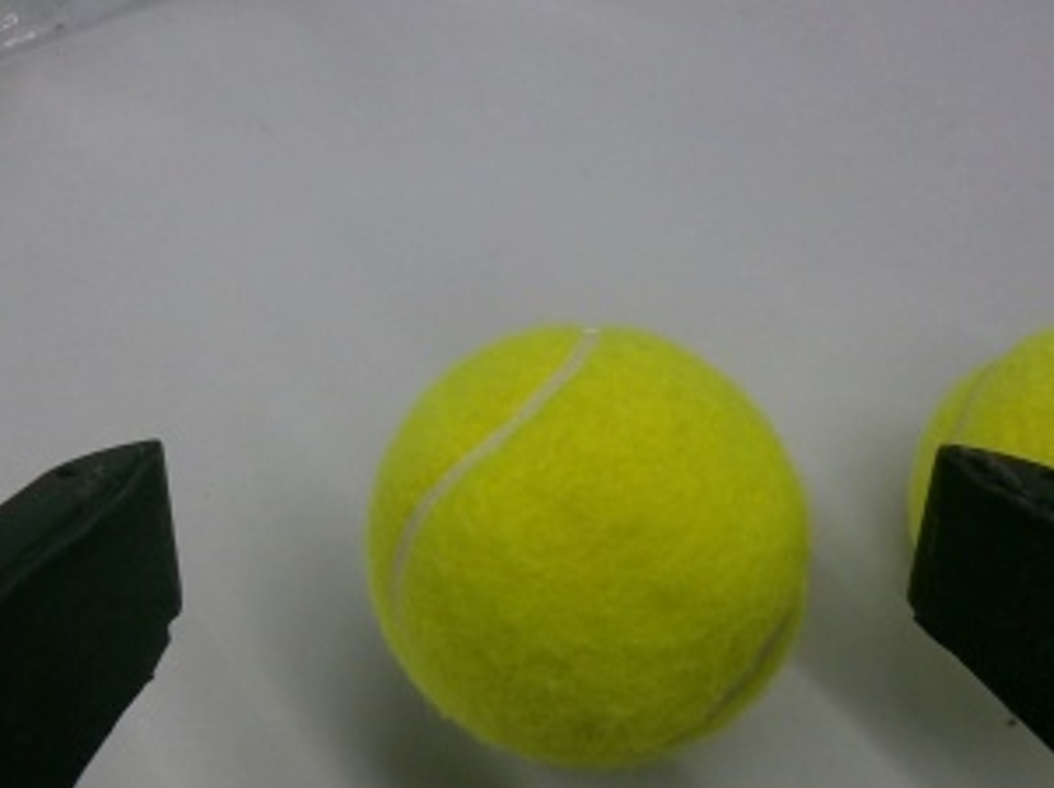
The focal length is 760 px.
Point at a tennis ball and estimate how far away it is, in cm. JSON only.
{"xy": [590, 534], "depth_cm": 8.8}
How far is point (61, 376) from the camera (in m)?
0.172
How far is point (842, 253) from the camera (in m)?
0.197
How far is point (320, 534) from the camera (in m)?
0.155
